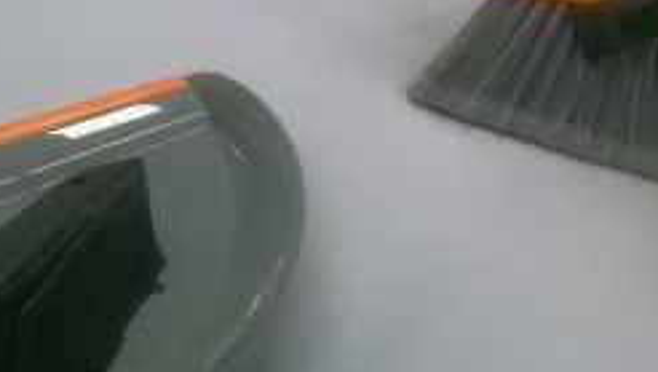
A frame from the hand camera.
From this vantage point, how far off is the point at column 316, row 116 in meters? 0.255 meters
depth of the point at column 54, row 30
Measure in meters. 0.283 meters
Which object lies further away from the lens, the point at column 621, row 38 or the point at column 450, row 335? the point at column 621, row 38
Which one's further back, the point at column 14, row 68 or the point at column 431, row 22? the point at column 431, row 22
